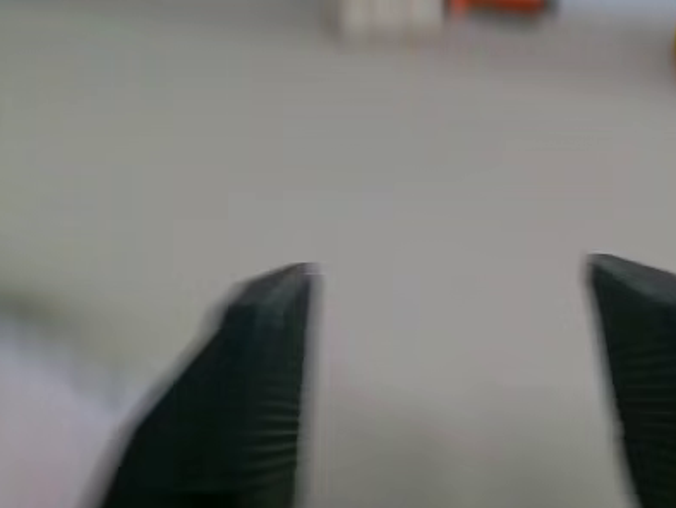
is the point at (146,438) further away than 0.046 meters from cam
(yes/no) Yes.
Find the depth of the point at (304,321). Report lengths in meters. 0.092 meters.
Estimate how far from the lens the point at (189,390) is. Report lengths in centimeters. 7.1 centimeters.
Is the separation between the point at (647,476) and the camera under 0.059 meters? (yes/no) No.
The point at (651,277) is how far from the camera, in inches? 3.4 inches.
